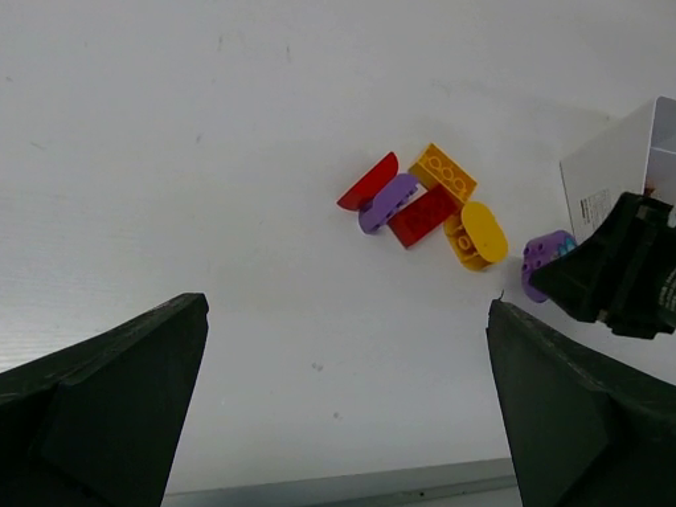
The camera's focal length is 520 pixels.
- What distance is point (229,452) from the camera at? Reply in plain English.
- Roughly 374 millimeters from the viewpoint.
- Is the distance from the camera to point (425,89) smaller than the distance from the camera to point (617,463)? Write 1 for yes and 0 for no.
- 0
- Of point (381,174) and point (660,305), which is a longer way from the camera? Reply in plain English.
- Point (381,174) is farther.
